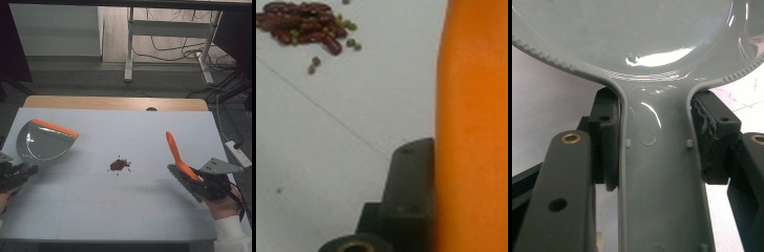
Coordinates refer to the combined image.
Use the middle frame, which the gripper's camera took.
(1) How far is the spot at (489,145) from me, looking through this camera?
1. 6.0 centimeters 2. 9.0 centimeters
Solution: 2.
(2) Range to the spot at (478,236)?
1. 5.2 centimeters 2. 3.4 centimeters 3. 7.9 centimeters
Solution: 3.
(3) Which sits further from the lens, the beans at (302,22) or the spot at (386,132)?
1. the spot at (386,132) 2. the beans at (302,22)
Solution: 2.
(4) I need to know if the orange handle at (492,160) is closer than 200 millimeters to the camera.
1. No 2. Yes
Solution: 2.
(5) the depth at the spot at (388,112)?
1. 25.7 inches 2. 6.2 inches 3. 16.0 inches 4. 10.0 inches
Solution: 4.
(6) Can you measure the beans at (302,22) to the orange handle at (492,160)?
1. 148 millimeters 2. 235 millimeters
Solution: 2.
